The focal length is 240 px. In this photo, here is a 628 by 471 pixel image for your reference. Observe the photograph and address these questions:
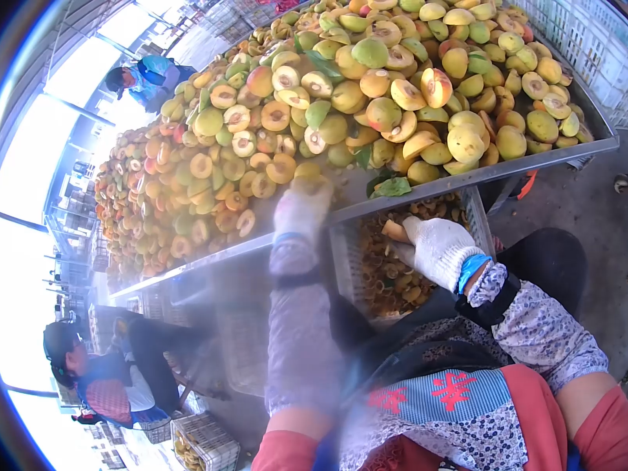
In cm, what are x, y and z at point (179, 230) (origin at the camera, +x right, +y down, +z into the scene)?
(-34.7, -1.5, 55.0)

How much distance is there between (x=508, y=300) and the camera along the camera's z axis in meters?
0.205

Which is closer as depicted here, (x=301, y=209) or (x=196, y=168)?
(x=301, y=209)

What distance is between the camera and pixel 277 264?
31.2cm

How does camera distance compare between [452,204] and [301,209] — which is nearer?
[301,209]

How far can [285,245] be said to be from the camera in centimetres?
31.5

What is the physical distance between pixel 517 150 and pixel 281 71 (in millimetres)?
425

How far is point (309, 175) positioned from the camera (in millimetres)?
459

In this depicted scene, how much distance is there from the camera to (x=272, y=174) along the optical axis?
489mm

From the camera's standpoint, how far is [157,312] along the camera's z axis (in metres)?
1.186

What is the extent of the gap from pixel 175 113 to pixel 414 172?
0.631m

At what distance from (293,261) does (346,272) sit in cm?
26.4

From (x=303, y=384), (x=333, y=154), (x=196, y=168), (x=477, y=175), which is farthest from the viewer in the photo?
(x=196, y=168)

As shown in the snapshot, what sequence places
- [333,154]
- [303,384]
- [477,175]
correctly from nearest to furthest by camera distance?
[303,384], [477,175], [333,154]

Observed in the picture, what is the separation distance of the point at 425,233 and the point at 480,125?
0.648 ft

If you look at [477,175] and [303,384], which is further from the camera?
[477,175]

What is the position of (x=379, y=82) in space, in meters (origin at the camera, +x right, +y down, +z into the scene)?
(0.093, -0.240, 0.311)

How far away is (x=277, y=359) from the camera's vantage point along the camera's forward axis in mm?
280

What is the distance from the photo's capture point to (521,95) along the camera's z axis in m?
0.280

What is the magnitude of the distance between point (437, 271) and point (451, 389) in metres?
0.145

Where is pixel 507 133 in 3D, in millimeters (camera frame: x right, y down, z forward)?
(285, -160, 252)

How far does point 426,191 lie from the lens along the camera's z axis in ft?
1.059

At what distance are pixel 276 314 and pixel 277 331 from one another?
22 millimetres
